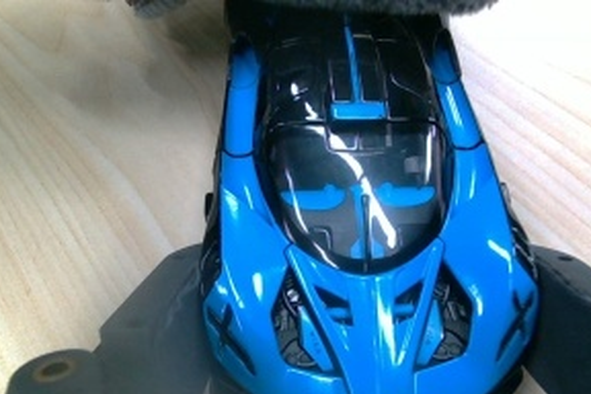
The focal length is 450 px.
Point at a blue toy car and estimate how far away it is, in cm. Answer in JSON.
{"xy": [370, 292], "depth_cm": 7.4}
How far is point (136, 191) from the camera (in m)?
0.126
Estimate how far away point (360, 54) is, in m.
0.088
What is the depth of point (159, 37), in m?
0.162
